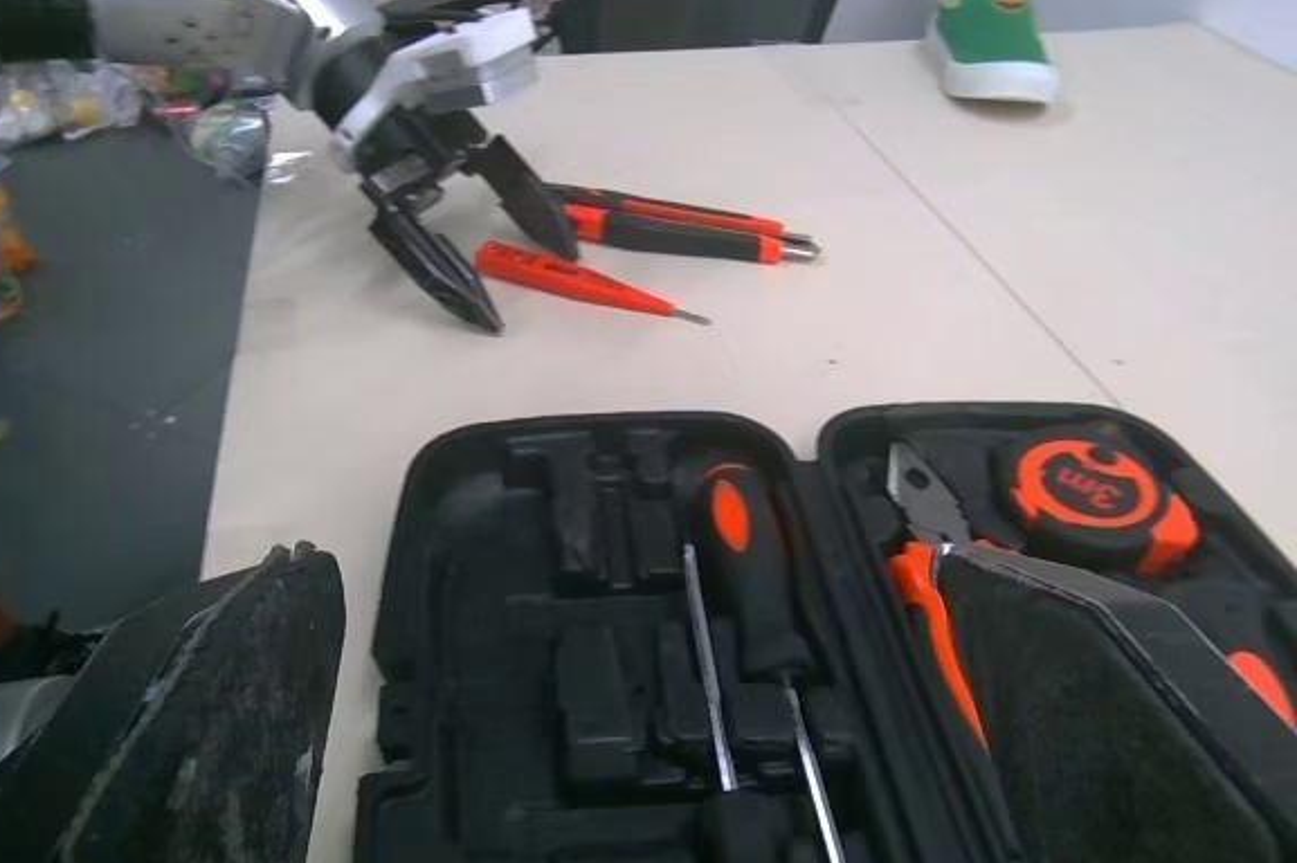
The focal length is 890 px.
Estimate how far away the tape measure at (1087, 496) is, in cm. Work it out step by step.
True size: about 6.3 cm
Opposite edges: (999, 483), (1190, 512)
Size in pixels = sqrt((1190 - 999)^2 + (512 - 483)^2) = 193 px
Distance from the camera = focal length * true size / size in pixels = 890 * 6.3 / 193 = 29.1 cm
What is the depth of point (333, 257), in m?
0.462
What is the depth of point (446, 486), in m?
0.321
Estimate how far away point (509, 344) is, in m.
0.411
